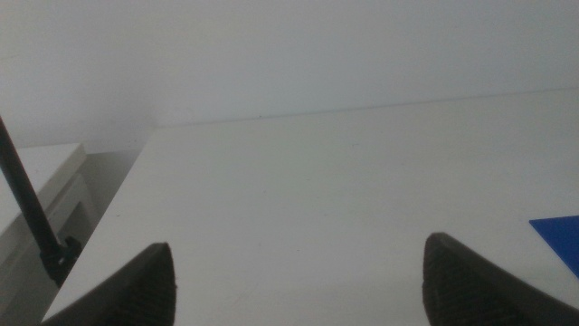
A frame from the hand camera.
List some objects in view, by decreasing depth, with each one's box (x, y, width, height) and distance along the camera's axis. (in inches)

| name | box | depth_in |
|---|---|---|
| white cabinet | [0, 144, 100, 181] | 17.6 |
| black metal pole | [0, 117, 81, 171] | 17.1 |

